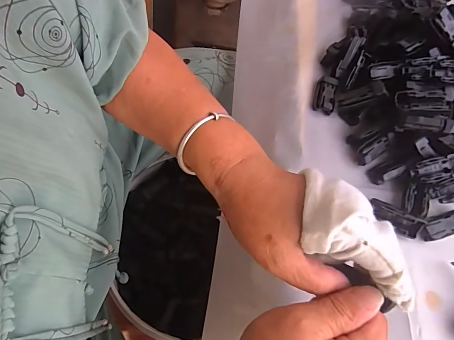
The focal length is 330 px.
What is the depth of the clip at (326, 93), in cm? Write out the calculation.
Opposite edges: (328, 76), (322, 113)
Real size ≈ 4.2 cm
Size in pixels = √((328 - 322)² + (113 - 76)²) = 37 px
Depth = focal length · real size / size in pixels = 330 · 4.2 / 37 = 37.5 cm
